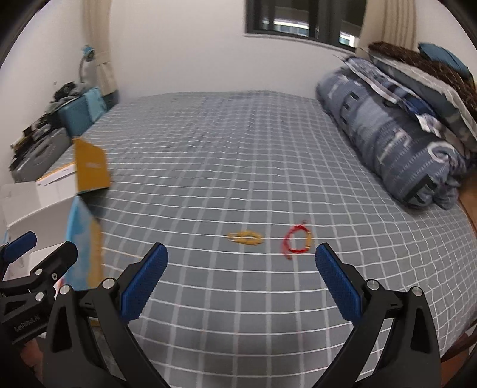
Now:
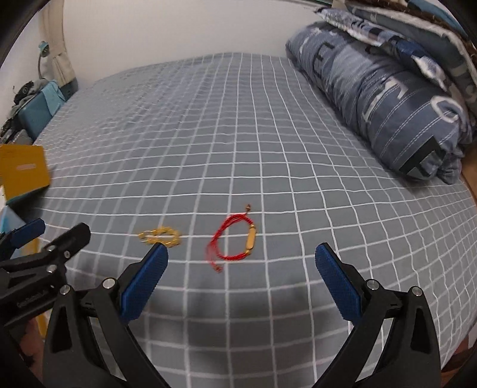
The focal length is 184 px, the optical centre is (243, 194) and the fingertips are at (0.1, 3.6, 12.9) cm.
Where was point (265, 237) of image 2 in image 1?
[316, 240]
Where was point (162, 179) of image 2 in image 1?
[237, 197]
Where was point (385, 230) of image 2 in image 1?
[390, 239]
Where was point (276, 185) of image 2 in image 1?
[320, 208]
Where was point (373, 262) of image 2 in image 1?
[383, 259]
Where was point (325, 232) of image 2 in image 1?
[352, 238]
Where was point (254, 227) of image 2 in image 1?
[310, 233]
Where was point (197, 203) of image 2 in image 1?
[270, 217]
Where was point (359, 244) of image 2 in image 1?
[373, 247]
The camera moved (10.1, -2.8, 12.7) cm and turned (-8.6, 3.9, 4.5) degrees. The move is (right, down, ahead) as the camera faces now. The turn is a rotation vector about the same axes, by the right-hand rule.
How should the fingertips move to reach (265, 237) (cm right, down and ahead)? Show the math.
Match in image 1: (316, 240)
Lens distortion: too large to triangulate
Depth by eye ≈ 24.0 cm
Right of the camera ≈ 3.0 cm
Down from the camera ≈ 5.8 cm
Offset = (right, down, depth) − fingertips = (3.0, 5.8, 24.0) − (0.1, 3.6, 12.9) = (2.9, 2.2, 11.1) cm
Would the fingertips close on that exact spot? no
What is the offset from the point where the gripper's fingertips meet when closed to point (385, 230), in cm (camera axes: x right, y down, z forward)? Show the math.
Match in image 1: (390, 239)
Lens distortion: too large to triangulate
Depth by eye ≈ 22.9 cm
Right of the camera ≈ 23.0 cm
Down from the camera ≈ 5.8 cm
Offset = (right, down, depth) − fingertips = (23.0, 5.8, 22.9) − (0.1, 3.6, 12.9) = (22.9, 2.2, 10.0) cm
Would the fingertips close on that exact spot? no
